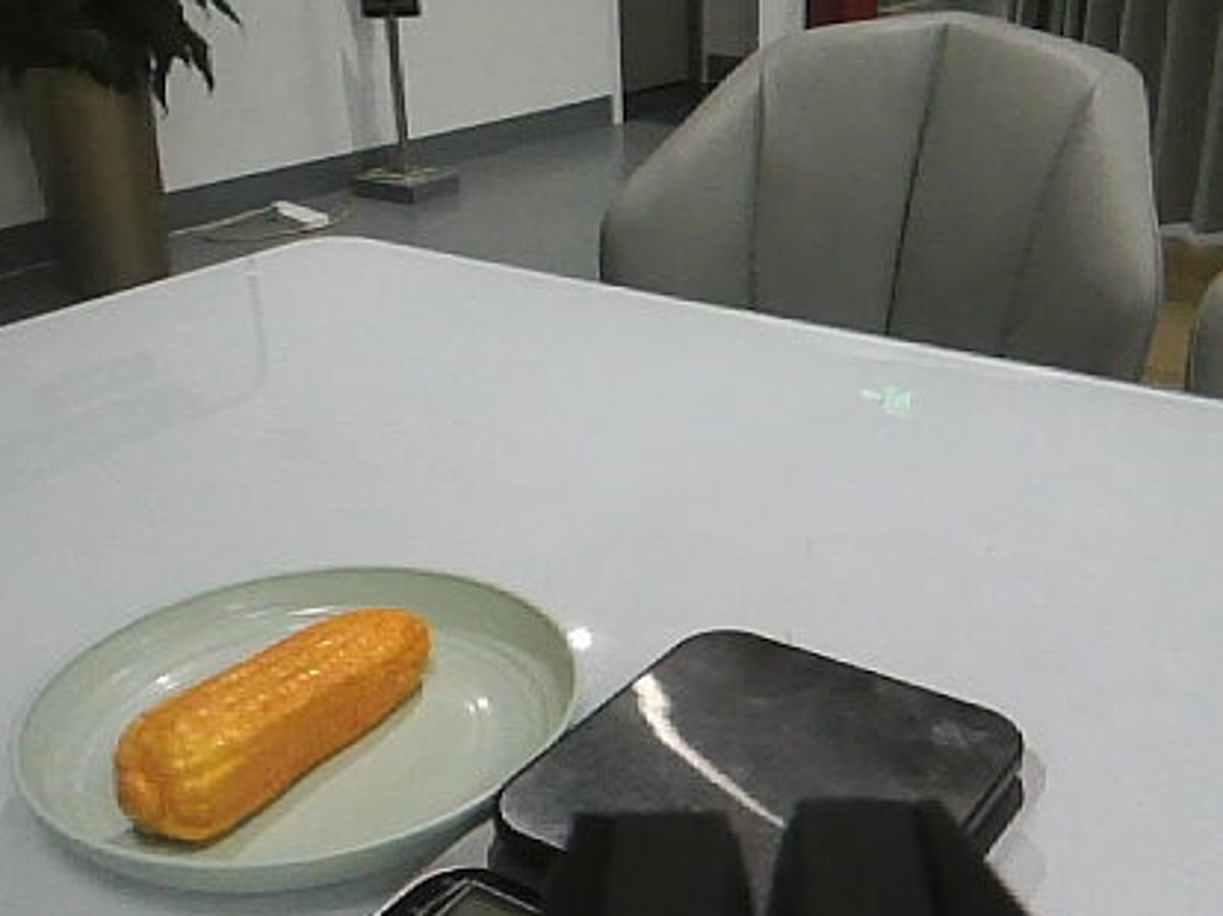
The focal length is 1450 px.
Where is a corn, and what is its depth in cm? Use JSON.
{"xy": [220, 749], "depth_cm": 48.1}
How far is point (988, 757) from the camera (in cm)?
47.7
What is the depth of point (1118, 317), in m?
1.07
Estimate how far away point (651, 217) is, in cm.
124.5
